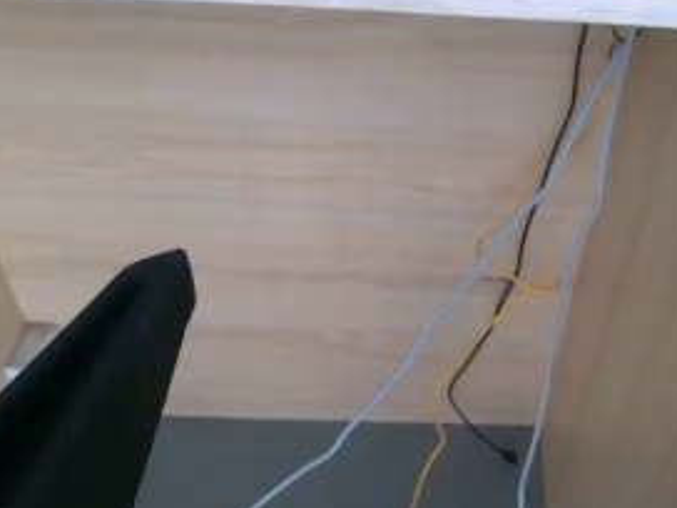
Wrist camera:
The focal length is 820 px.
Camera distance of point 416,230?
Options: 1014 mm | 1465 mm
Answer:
1014 mm
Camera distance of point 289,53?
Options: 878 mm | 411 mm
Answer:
878 mm
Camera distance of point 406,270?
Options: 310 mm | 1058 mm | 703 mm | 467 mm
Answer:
1058 mm
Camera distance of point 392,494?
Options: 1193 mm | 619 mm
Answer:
1193 mm
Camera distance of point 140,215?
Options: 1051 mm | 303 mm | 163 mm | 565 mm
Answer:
1051 mm
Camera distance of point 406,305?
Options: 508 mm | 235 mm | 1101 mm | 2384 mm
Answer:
1101 mm
